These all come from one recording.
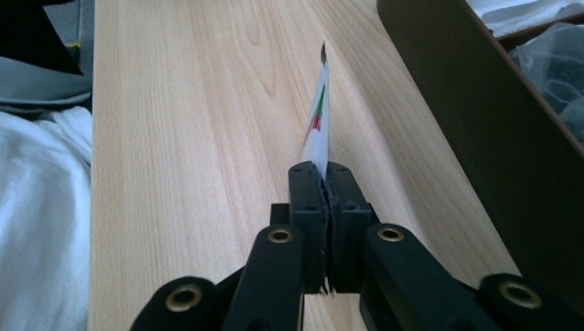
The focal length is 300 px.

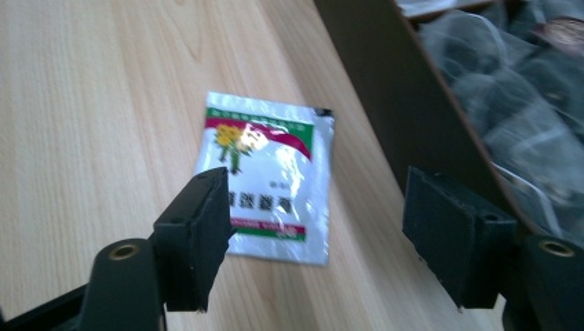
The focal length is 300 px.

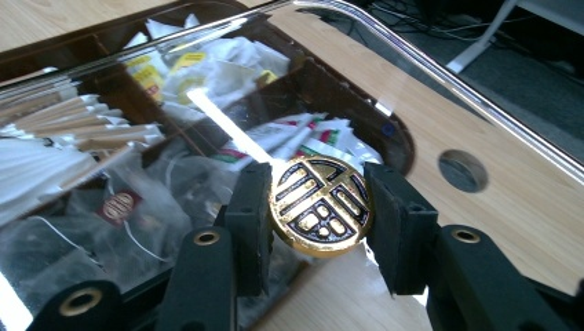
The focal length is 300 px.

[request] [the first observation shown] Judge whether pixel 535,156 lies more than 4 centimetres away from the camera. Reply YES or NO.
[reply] YES
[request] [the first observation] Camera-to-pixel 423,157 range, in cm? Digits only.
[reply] 15.9
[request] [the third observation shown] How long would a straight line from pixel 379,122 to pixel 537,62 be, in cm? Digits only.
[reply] 189.8
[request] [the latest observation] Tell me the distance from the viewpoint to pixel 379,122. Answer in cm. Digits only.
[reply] 23.4
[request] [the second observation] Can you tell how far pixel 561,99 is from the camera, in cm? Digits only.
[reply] 12.0
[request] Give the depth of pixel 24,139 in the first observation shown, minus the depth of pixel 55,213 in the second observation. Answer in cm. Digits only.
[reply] 9.1
